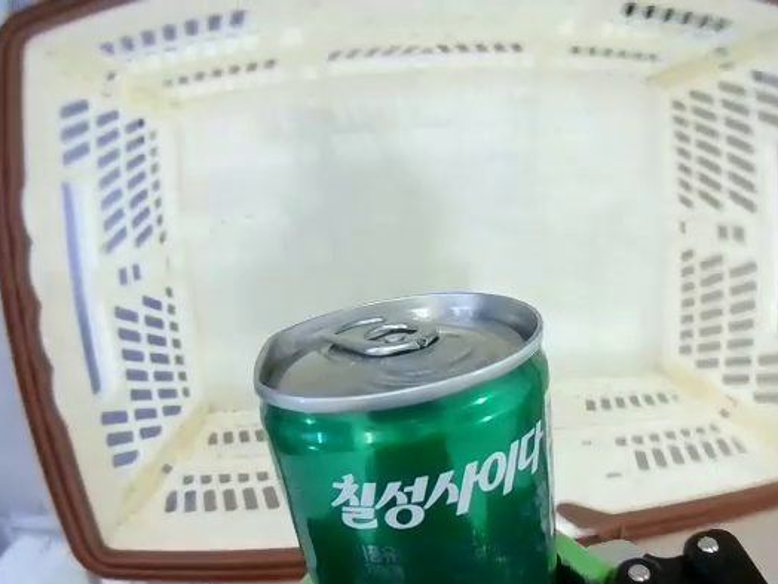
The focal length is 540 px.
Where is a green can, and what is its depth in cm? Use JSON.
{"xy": [407, 476], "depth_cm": 8.4}
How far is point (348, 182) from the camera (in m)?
0.36
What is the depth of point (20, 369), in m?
0.18
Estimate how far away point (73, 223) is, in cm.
21.5
